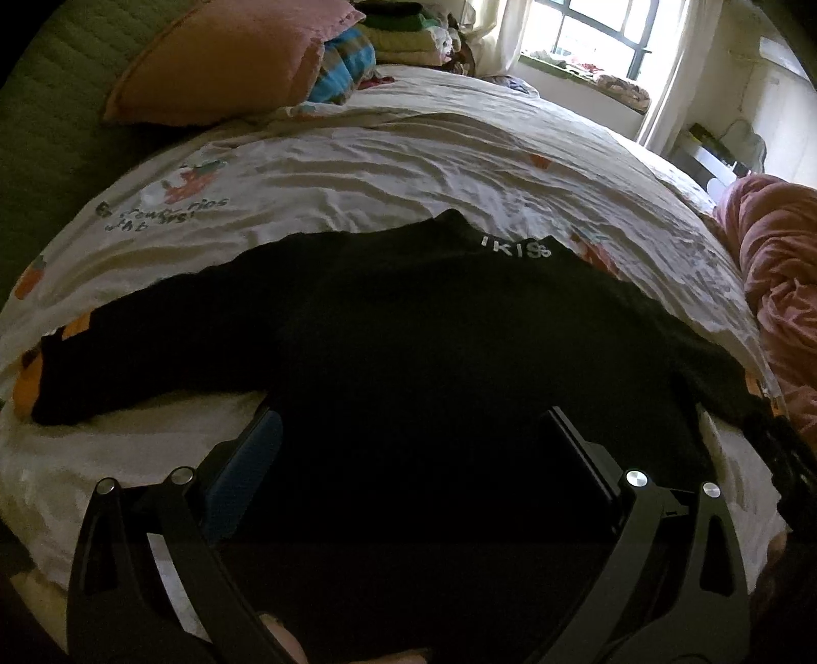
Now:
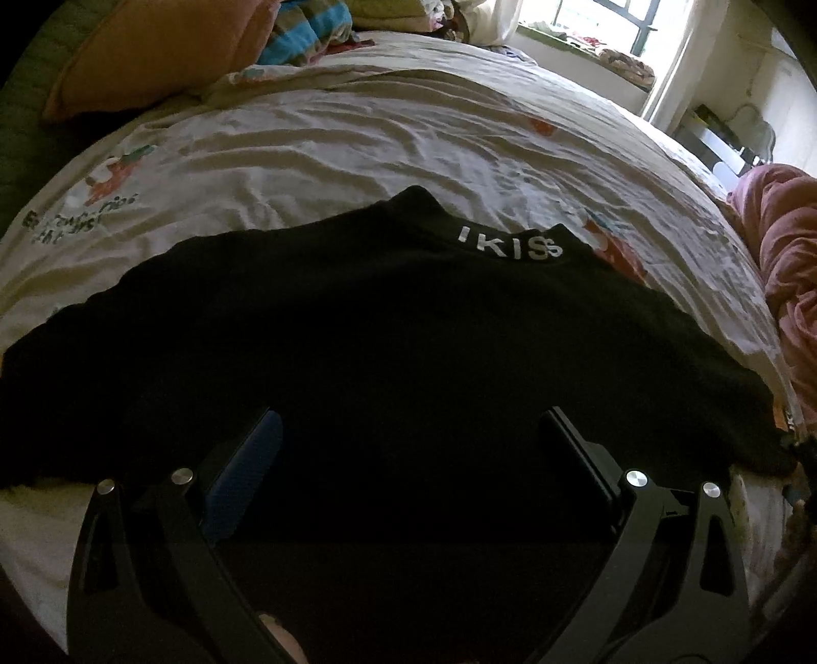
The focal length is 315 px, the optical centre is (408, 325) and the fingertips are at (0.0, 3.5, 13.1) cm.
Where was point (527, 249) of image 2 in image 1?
[526, 250]
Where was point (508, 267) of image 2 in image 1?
[515, 262]
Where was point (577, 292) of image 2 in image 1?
[562, 279]
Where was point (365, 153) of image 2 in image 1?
[409, 184]
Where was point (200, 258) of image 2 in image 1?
[307, 246]
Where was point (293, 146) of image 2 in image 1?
[355, 175]
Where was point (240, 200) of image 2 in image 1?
[323, 211]
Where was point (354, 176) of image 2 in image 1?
[405, 200]
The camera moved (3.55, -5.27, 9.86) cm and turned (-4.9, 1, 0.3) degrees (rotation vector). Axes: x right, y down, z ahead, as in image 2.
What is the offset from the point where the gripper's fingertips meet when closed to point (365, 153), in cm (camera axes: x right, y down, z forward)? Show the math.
Match in image 1: (409, 184)
Lens distortion: too large to triangulate
Estimated depth: about 26.5 cm
Right of the camera: about -4.0 cm
Down from the camera: about -16.2 cm
Offset = (right, down, depth) - fingertips = (-4.0, -16.2, 26.5) - (0.0, 3.5, 13.1) = (-4.0, -19.7, 13.4) cm
Between the fingers? no
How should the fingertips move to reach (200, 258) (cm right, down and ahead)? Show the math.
Match in image 1: (307, 246)
Lens distortion: too large to triangulate
Estimated depth: about 16.6 cm
Right of the camera: about -13.3 cm
Down from the camera: about -4.3 cm
Offset = (right, down, depth) - fingertips = (-13.3, -4.3, 16.6) - (0.0, 3.5, 13.1) = (-13.3, -7.8, 3.5) cm
Between the fingers? no
